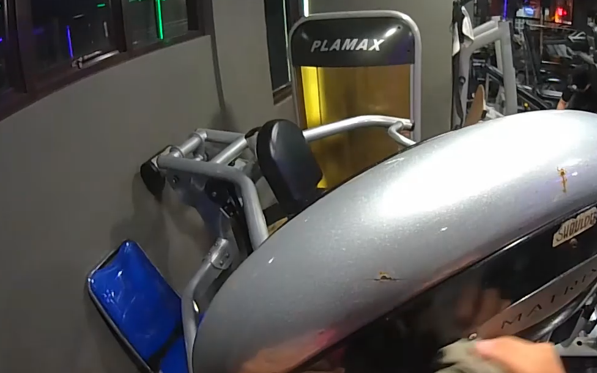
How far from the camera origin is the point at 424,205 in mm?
197

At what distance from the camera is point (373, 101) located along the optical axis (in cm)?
166.4

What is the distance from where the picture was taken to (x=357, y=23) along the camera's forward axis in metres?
1.543

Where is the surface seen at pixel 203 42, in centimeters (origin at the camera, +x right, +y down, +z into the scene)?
(-51.0, -70.4, 174.9)

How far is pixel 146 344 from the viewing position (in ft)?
4.768

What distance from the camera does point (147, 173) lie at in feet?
5.136

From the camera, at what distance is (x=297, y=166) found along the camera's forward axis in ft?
4.130

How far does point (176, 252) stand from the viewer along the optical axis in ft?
5.496

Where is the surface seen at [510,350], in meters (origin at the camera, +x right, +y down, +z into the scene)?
(0.134, 0.111, 0.202)

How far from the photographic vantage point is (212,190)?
1363 mm

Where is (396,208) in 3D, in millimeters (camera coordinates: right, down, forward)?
(54, 12, 202)

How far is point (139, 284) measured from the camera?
4.818ft
